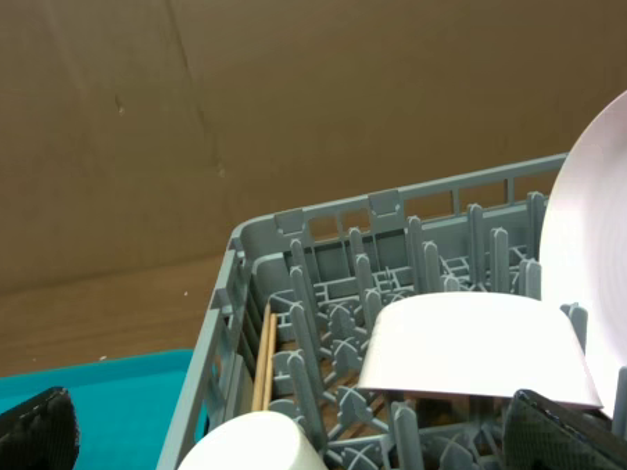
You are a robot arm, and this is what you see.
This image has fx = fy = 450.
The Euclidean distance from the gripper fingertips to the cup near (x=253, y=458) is 9.0 cm.
